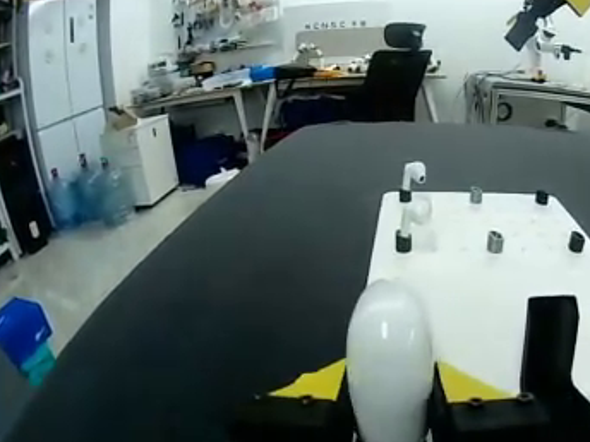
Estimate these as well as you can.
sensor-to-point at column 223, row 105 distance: 3.11 m.
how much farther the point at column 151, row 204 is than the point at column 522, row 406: 2.62 m.
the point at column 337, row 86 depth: 2.54 m.
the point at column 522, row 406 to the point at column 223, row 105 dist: 3.30 m.
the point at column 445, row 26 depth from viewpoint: 2.44 m.
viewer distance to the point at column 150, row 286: 0.25 m.
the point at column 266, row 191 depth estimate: 0.38 m.
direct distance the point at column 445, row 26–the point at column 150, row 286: 3.00 m.
